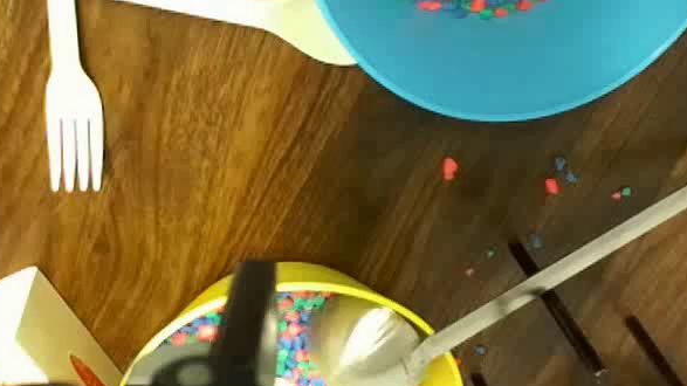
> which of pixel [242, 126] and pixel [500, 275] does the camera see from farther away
pixel [500, 275]
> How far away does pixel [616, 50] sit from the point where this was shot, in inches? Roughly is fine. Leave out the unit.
14
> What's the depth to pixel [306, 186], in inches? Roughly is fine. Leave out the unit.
17
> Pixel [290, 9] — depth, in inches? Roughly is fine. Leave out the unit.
15
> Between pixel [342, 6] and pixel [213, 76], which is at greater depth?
pixel [213, 76]
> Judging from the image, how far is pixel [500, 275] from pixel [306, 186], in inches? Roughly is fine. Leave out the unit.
5
